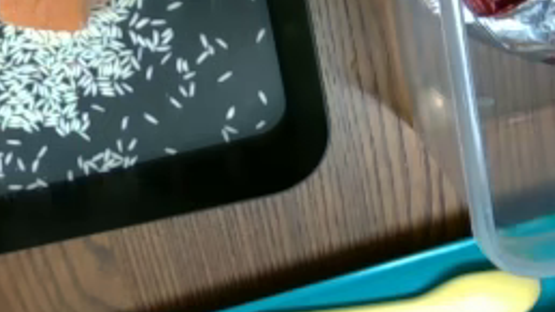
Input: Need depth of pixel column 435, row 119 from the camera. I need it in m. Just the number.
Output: 0.328
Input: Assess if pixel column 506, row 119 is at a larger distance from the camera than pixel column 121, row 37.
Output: yes
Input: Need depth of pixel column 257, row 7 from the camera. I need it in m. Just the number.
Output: 0.295
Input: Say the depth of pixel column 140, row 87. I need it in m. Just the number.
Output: 0.299
